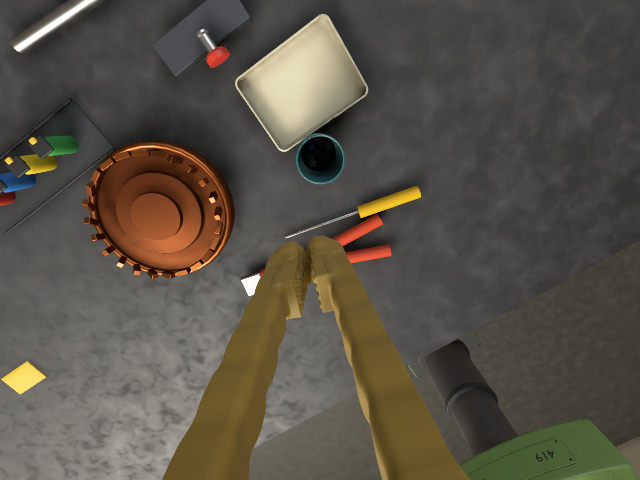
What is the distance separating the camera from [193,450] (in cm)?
6.9

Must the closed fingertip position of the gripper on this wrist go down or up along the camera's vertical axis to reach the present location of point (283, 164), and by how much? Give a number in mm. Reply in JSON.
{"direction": "up", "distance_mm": 142}

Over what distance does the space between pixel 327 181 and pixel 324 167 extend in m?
0.10

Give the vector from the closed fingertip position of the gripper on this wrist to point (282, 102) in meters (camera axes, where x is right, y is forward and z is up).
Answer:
(-0.054, 0.361, 0.233)

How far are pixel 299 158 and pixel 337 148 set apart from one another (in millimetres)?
61

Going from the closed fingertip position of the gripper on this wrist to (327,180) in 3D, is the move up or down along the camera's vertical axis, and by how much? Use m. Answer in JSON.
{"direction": "up", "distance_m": 0.097}

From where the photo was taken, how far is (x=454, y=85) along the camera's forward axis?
0.54m

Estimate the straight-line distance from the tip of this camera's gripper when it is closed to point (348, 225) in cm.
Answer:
44.4

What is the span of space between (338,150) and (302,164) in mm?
62

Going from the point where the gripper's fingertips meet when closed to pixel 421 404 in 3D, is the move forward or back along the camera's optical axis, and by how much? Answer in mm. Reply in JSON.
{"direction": "back", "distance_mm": 104}

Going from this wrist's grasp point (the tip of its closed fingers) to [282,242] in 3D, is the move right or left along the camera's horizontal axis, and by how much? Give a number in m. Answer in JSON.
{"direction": "left", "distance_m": 0.064}

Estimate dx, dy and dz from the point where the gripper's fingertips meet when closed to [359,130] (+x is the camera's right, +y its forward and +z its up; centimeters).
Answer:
(7.2, 38.3, 19.5)

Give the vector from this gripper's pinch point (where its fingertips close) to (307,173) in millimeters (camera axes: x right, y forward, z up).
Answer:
(-13, 333, 113)

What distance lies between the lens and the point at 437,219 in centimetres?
61.3

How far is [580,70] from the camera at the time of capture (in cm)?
53.7

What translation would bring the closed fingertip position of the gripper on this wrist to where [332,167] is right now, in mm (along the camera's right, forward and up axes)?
(26, 367, 130)

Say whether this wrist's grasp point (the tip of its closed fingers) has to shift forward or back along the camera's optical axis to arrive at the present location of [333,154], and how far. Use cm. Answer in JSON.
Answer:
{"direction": "forward", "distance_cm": 38.6}

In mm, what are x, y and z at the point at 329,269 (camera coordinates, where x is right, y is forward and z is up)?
(4, 139, -12)

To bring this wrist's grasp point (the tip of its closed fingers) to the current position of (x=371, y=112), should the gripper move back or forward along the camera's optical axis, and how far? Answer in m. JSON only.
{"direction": "forward", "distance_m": 0.374}

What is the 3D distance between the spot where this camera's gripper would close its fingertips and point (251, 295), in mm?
482
